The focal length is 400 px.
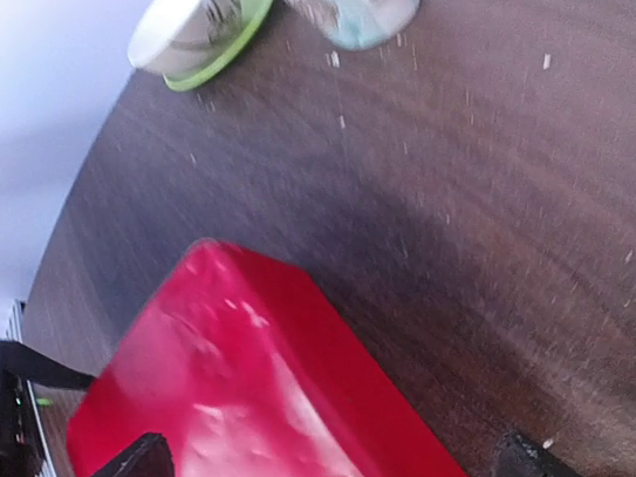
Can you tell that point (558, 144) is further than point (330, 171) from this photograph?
No

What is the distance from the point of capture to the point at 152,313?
166 mm

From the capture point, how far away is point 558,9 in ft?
0.552

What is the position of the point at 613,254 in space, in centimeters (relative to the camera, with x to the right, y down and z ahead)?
(12.0, 0.6, 13.1)

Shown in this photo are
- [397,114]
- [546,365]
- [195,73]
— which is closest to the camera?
[546,365]

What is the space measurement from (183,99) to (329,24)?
0.194 metres

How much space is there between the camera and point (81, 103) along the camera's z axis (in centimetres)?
49.3

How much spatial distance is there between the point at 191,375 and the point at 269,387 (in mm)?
39

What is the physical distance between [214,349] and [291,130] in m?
0.163

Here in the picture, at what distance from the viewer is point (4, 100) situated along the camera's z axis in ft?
1.347

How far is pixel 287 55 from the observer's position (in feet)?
0.930

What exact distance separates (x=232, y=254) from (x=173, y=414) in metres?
0.070

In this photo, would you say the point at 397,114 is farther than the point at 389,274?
Yes

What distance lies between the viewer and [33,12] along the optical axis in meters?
0.382

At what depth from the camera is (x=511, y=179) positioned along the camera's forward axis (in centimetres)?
16.5

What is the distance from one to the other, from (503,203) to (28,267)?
69.5 centimetres

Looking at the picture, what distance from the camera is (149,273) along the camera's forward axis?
307 mm

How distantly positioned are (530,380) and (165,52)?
0.322 metres

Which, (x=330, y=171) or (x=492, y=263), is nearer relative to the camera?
(x=492, y=263)

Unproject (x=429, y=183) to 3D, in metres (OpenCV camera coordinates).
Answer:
(0.055, -0.027, 0.189)

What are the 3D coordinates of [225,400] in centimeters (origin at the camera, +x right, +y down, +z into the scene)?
(-3.3, 5.7, 13.1)

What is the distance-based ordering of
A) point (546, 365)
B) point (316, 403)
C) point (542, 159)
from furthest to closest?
point (542, 159)
point (546, 365)
point (316, 403)

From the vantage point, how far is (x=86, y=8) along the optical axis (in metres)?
0.430
